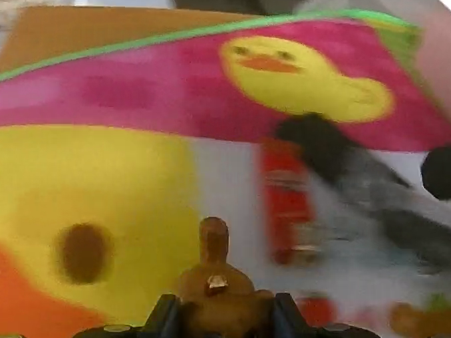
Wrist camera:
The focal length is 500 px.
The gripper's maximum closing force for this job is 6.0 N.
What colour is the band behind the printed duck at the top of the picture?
Pink
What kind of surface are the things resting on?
They are on a colourful printed mat or cloth with yellow ducks on it.
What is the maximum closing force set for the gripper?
The maximum closing force is 6.0 N.
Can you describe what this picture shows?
A blurry close view shows a small brown figure at the bottom edge between dark gripper parts, with a red object and a grey and black object on a colourful duck-print surface.
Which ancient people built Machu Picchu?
The Inca
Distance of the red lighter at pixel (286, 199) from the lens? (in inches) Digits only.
9.6
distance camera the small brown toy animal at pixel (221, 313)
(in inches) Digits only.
5.2
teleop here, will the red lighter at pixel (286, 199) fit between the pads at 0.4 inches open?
No.
